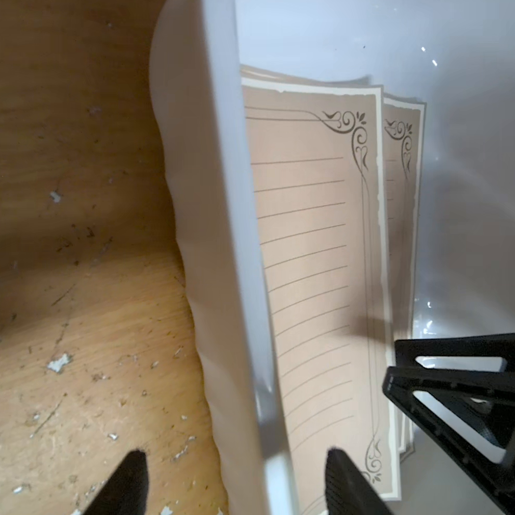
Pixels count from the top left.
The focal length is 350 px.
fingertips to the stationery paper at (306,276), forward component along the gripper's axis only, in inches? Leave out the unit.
4.3

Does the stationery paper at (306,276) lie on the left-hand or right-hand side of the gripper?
right

